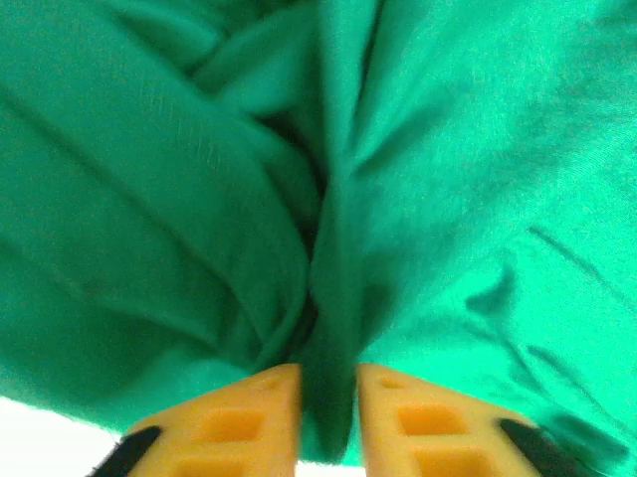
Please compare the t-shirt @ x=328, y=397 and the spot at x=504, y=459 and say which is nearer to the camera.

The spot at x=504, y=459.

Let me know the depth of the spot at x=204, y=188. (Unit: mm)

About 101 mm.

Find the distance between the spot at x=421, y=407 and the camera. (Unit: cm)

About 7.1 cm.

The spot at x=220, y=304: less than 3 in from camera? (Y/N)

N.

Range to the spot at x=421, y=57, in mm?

About 102 mm.

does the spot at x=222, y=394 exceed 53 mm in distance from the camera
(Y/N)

Y.

